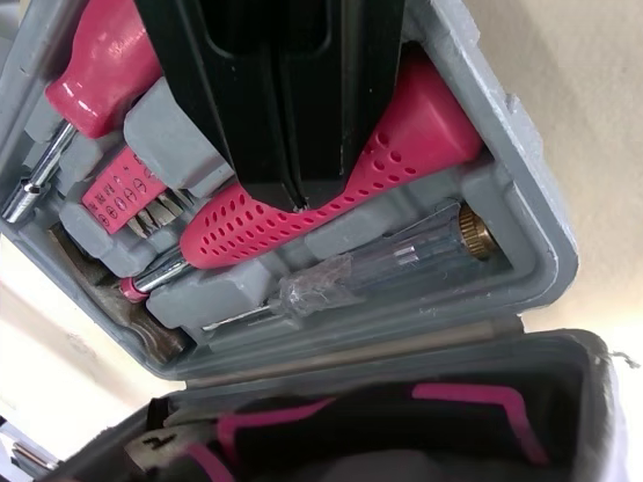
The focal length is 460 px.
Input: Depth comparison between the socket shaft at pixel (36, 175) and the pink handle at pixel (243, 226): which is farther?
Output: In terms of distance to the camera, between the socket shaft at pixel (36, 175) and the pink handle at pixel (243, 226) the larger belongs to the socket shaft.
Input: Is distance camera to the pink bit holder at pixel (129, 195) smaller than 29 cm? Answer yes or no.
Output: Yes
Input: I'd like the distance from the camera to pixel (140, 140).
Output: Relative to the camera, pixel (140, 140) sits at a depth of 12.0 cm.
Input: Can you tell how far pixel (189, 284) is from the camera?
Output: The camera is separated from pixel (189, 284) by 16.3 cm.
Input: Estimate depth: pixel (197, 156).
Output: In camera coordinates, pixel (197, 156) has a depth of 11.8 cm.
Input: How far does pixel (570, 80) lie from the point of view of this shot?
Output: Pixel (570, 80) appears at a camera distance of 10.0 cm.
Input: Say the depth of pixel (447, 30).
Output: Pixel (447, 30) is at a depth of 8.0 cm.
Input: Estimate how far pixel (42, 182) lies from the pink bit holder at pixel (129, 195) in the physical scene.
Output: Going straight from the pink bit holder at pixel (129, 195) to pixel (42, 182) covers 4.4 cm.
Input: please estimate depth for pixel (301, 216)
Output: Seen from the camera, pixel (301, 216) lies at a depth of 11.5 cm.
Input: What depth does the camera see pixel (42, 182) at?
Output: From the viewpoint of this photo, pixel (42, 182) is 16.2 cm away.
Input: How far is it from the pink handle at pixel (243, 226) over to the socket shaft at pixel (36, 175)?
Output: The straight-line distance between the pink handle at pixel (243, 226) and the socket shaft at pixel (36, 175) is 8.7 cm.
